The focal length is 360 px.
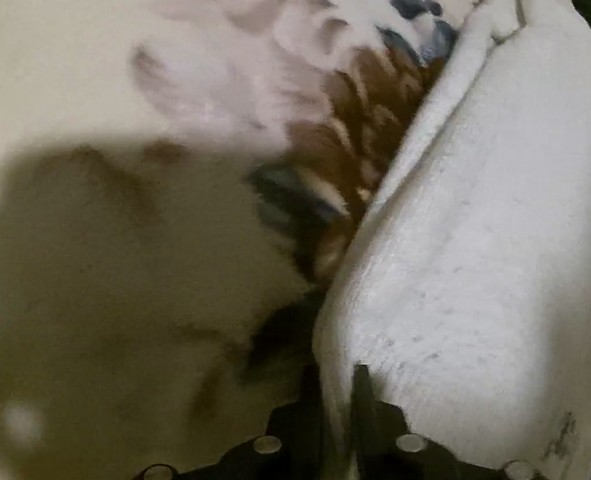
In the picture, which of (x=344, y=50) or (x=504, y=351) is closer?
(x=344, y=50)

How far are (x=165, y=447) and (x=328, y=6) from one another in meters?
0.173

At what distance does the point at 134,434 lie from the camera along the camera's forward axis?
3.09 inches

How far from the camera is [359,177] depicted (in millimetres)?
128

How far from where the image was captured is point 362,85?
134 millimetres

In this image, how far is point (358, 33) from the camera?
137mm

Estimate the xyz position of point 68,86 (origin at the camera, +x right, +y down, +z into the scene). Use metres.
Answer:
(-0.064, -0.044, 0.077)

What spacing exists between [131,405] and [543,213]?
0.230 metres

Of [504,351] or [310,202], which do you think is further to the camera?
[504,351]

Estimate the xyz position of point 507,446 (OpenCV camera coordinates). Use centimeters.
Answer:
(11.9, 11.5, 15.0)

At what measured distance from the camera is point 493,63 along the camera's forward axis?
0.174 metres

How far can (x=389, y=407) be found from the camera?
9.0 centimetres

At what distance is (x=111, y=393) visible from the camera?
0.254ft

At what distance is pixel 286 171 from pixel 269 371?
63 mm

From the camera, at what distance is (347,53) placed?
0.434ft

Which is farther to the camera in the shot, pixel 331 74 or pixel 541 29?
pixel 541 29

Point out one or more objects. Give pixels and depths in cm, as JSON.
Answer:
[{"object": "cream floral blanket", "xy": [97, 93], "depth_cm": 8.2}, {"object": "white knitted garment", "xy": [490, 237], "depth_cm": 15.5}]

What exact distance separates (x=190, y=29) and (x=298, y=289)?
0.094 metres
